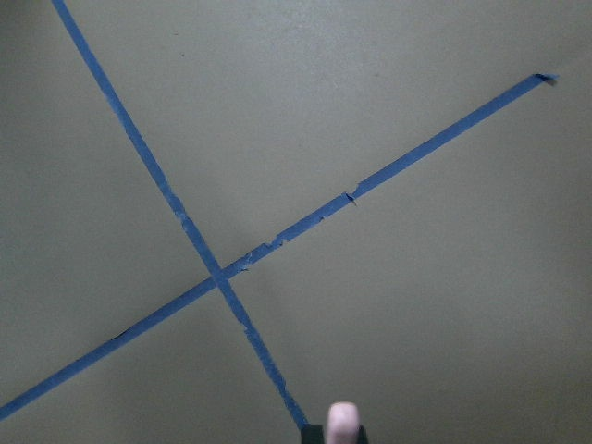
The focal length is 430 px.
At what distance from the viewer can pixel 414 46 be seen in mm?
357

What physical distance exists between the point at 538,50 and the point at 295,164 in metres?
0.218

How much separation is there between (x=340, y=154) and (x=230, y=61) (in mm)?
127

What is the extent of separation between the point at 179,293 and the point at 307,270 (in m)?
0.108

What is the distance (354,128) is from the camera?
355 mm

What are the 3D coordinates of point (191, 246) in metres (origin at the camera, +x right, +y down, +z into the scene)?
(-0.089, 0.022, 0.359)

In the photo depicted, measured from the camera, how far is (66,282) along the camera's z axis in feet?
1.201

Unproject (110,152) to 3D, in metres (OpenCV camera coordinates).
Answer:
(-0.163, -0.060, 0.375)

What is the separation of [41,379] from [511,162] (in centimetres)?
42.7

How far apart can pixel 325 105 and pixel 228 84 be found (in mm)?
86

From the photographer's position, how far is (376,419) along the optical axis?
0.329 metres

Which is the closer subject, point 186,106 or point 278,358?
point 278,358

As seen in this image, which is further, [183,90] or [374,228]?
[183,90]

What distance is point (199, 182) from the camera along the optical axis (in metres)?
0.364

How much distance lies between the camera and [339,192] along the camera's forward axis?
0.351 m

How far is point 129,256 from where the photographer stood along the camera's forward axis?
363mm

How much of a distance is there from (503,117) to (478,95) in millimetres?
26

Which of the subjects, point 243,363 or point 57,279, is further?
point 57,279

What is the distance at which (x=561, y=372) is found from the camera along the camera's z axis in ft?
1.047

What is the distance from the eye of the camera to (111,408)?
0.350 metres

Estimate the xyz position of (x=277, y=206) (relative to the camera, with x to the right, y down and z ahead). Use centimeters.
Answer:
(-1.7, -1.2, 35.5)
